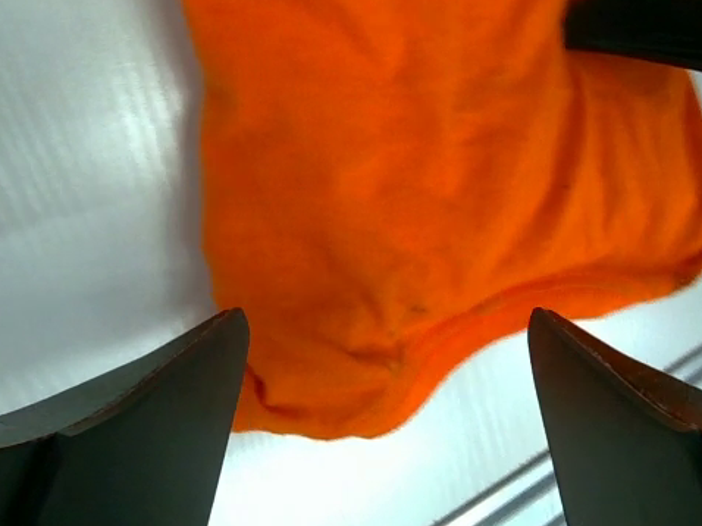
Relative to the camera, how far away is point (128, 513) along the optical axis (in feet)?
0.290

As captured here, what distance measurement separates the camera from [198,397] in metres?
0.117

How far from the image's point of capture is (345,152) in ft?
0.594

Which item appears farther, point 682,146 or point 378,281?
point 682,146

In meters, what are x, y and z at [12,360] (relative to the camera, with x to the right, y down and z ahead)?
(-0.099, 0.029, 0.174)

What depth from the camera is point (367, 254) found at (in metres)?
0.188

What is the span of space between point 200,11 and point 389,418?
0.143m

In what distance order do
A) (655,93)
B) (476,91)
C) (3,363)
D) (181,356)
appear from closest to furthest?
1. (181,356)
2. (3,363)
3. (476,91)
4. (655,93)

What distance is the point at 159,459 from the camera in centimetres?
9.8

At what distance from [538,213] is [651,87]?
0.256 ft

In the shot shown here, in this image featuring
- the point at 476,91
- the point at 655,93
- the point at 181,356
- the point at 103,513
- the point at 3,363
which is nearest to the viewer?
the point at 103,513

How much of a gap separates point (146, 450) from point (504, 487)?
0.740 feet

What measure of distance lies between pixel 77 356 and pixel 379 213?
103 mm

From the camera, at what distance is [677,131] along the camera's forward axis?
0.810 ft

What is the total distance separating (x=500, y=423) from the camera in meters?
0.265

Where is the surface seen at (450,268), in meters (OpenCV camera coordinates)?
(0.034, 0.002, 0.206)

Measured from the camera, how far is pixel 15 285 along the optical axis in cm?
17.0

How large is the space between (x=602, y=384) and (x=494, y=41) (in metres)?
0.148

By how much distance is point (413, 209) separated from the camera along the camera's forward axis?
198 millimetres

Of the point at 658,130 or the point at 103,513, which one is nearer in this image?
the point at 103,513

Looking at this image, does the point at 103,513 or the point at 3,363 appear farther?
the point at 3,363

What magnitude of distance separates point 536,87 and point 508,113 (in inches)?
0.71

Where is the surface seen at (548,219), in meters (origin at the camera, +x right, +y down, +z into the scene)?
(0.078, -0.017, 0.229)
